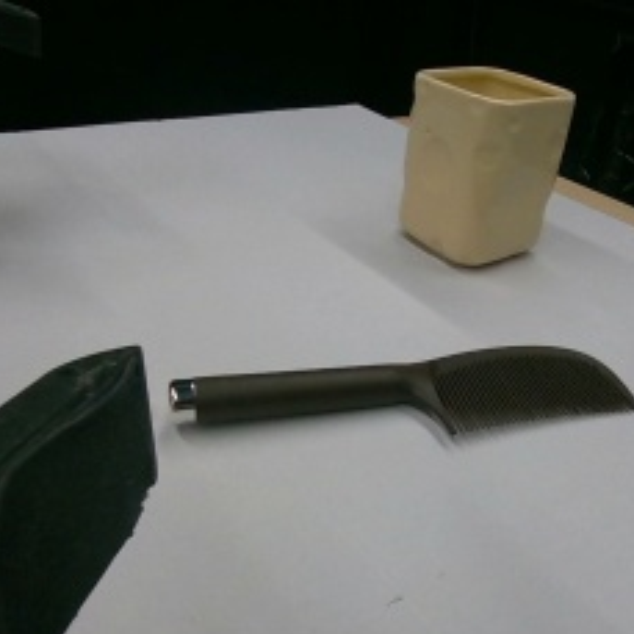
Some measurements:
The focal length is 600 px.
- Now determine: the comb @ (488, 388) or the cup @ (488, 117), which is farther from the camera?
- The cup.
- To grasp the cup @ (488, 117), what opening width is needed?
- Roughly 97 millimeters.
